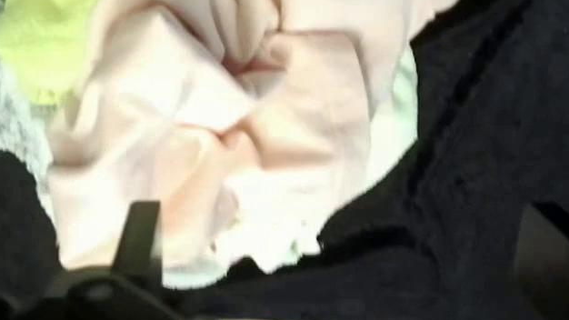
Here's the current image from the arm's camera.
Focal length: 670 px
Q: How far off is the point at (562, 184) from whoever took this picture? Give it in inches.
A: 19.5 inches from the camera.
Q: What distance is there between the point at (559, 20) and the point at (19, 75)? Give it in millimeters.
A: Roughly 310 millimeters in a straight line.
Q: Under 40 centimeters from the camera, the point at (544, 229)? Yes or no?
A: Yes
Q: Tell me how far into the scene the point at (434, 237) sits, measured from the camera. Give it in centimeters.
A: The depth is 54.3 centimeters.
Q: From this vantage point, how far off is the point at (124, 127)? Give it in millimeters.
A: The camera is 281 millimeters from the point at (124, 127).
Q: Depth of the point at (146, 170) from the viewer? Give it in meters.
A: 0.300 meters from the camera.
